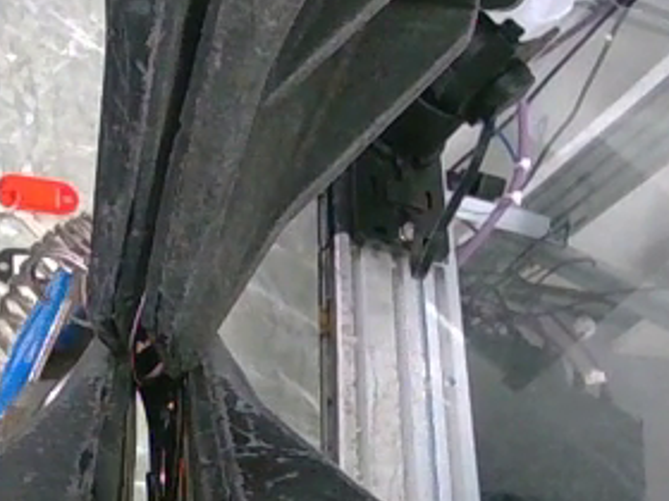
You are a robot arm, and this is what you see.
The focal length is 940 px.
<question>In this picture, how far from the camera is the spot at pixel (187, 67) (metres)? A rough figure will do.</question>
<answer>0.11 m</answer>
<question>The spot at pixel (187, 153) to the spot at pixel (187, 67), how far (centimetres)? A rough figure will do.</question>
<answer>1 cm</answer>
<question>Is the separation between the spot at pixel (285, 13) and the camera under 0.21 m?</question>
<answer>yes</answer>
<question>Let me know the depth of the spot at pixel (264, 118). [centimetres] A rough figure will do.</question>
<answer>12 cm</answer>
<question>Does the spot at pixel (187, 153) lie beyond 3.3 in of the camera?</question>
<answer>yes</answer>
